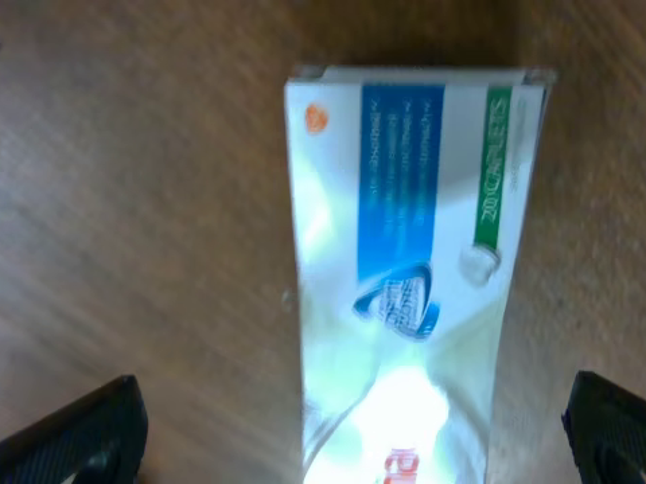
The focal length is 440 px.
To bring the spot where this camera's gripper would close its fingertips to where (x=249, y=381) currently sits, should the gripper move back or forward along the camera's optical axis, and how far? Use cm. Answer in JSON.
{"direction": "forward", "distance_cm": 4.7}

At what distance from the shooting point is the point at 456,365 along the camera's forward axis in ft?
0.33

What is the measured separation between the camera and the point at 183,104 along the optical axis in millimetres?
114

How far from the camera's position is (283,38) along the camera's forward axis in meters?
0.11

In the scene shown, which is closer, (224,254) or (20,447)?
(20,447)

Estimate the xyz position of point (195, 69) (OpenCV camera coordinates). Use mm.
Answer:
(-31, -43, 111)

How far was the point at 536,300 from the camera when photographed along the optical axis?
0.12 m

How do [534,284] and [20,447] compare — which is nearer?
[20,447]

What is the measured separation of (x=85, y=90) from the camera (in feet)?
0.38

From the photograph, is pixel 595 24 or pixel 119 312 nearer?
pixel 595 24

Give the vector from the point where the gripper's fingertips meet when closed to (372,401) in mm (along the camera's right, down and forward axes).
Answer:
(4, 4, 8)

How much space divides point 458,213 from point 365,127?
25 mm

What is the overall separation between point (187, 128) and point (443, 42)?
0.07 metres

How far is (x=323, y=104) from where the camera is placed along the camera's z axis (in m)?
0.08

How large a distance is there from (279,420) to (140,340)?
0.05 metres

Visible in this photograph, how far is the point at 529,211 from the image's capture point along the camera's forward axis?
11.6 centimetres

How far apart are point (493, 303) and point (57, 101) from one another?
0.12 meters

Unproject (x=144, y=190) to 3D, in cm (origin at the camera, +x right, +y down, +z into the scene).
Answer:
(-4.8, -1.4, 12.3)

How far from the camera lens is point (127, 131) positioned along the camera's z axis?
0.12 m

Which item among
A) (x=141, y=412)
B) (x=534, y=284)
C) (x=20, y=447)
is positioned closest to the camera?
(x=20, y=447)

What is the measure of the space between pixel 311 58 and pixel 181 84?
0.03 m

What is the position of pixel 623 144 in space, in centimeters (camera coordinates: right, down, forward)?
(7.9, -2.6, 10.8)

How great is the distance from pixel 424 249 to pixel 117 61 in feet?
0.29

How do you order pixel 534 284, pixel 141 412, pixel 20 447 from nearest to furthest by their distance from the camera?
1. pixel 20 447
2. pixel 141 412
3. pixel 534 284

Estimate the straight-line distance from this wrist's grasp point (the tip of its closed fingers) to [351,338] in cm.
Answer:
1.3

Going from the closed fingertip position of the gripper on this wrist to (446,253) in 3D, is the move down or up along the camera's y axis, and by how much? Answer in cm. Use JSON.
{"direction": "up", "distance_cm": 3.2}

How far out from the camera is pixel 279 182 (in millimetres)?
119
